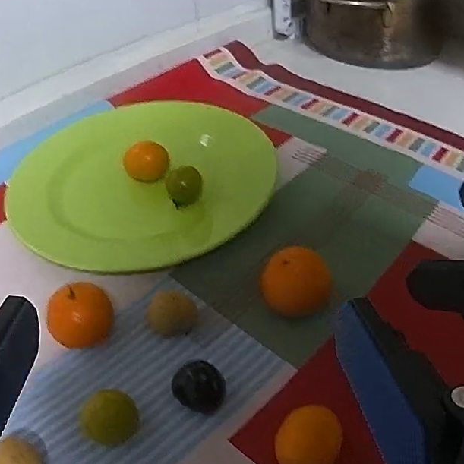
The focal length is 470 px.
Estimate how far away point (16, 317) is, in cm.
10.1
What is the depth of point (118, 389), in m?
0.235
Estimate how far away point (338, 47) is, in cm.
53.6
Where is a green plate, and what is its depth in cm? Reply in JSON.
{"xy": [76, 208], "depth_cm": 35.7}
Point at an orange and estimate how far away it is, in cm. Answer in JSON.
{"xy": [295, 280], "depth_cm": 24.6}
